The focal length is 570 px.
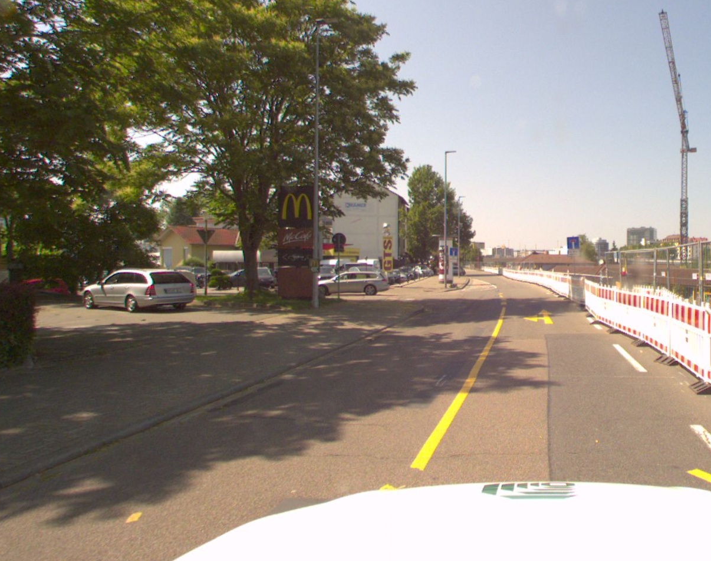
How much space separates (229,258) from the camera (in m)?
69.9

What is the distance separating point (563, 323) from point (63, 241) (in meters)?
24.8

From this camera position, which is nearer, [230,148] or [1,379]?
[1,379]

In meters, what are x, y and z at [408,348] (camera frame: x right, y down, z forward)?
(1.16, 1.36, 11.82)

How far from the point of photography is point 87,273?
91.3 feet

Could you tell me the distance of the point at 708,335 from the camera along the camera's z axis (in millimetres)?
6197

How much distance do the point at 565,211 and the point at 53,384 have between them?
22.4 metres

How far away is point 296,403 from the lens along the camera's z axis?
7297 millimetres

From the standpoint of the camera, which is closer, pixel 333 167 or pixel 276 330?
pixel 276 330

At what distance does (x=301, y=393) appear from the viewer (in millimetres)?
7842

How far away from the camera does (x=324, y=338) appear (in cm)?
1373

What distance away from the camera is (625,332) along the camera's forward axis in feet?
38.2

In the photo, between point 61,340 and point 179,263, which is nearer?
point 61,340

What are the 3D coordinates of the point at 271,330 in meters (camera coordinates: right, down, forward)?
(-1.82, 1.21, 15.08)

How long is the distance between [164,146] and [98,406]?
1946 centimetres

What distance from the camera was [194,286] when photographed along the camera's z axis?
2149cm

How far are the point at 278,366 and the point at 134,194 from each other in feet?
46.4

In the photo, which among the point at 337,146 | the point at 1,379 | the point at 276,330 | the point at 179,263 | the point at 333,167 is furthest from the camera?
the point at 179,263

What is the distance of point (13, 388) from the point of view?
28.3 feet

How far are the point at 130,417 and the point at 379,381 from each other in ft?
9.58

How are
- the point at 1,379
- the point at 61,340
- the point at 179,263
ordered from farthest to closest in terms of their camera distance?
1. the point at 179,263
2. the point at 61,340
3. the point at 1,379

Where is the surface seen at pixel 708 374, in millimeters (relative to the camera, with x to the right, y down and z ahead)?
(4260, 1163, 6143)

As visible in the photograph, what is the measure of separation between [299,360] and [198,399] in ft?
9.89
